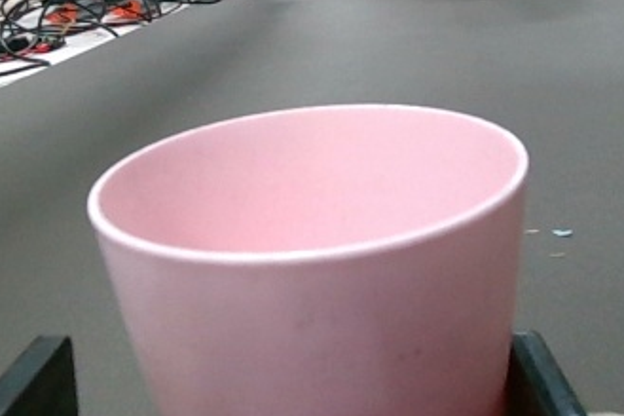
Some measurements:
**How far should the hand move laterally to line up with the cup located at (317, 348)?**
right 0.7 centimetres

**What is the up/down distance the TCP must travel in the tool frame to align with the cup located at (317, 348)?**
up 3.5 centimetres

